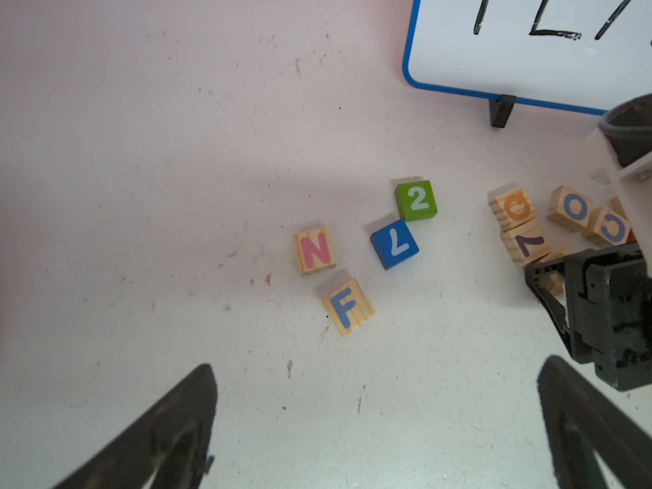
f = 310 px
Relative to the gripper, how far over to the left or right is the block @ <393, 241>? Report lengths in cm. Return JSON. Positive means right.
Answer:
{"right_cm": 2.3}
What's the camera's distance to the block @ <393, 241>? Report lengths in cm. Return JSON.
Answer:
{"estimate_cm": 25.1}
